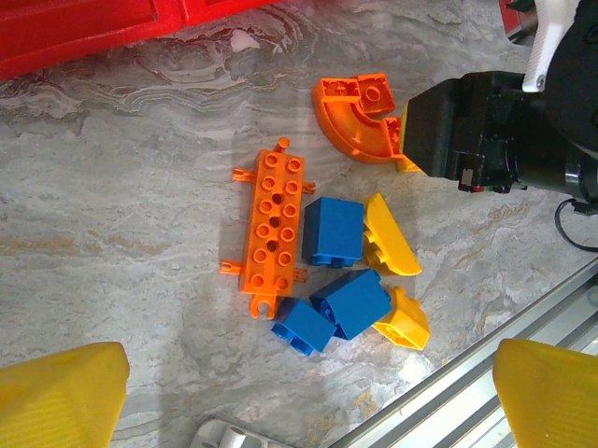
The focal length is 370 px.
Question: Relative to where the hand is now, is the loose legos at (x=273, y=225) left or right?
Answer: left

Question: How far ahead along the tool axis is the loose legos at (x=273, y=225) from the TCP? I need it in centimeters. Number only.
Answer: 15.1

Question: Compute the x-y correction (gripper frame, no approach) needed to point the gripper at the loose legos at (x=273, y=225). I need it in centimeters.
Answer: 2.3 to the left / 3.4 down

